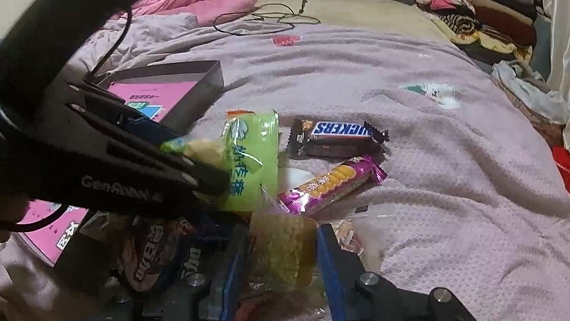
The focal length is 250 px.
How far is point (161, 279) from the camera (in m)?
0.105
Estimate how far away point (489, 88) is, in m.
0.322
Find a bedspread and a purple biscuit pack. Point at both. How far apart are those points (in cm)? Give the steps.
Bedspread: at (473, 210), depth ≈ 16.0 cm
Purple biscuit pack: at (325, 189), depth ≈ 16.1 cm
Offset in the image plane ≈ 13.3 cm
Depth offset = 16.1 − 16.0 = 0.1 cm
Total distance = √(offset in the image plane² + depth offset²) = √(13.3² + 0.1²) = 13.3 cm
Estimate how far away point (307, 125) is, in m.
0.204
